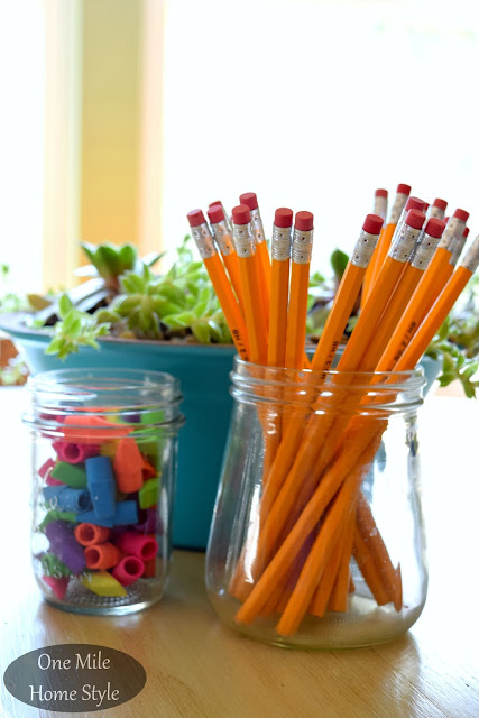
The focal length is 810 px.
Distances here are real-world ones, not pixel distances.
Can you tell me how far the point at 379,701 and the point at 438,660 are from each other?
66 mm

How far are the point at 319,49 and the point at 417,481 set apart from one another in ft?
9.72

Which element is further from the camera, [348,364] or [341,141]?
[341,141]

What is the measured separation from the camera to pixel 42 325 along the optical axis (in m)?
0.60

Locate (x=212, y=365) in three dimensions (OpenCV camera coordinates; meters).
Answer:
(-0.02, 0.00, 0.53)

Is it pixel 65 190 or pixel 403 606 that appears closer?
pixel 403 606

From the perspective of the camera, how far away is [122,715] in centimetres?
37

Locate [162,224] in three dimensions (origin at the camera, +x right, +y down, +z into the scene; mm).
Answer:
(-295, -510, 3096)

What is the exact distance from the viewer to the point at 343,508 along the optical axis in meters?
0.43

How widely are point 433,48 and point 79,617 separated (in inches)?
124

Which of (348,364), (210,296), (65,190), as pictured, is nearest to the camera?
(348,364)

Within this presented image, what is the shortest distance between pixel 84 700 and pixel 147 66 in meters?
2.91

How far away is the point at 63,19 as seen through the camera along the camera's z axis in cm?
288

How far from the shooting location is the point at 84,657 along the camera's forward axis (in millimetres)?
418

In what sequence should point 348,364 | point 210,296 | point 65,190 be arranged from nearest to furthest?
point 348,364, point 210,296, point 65,190

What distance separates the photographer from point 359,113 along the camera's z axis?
3.20 meters

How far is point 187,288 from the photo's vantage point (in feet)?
1.94

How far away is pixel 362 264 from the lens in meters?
0.40

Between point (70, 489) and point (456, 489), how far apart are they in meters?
0.48

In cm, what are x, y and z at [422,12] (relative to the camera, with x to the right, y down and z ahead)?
(70, -133, 312)

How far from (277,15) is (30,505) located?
297 centimetres

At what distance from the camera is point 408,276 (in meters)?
0.41
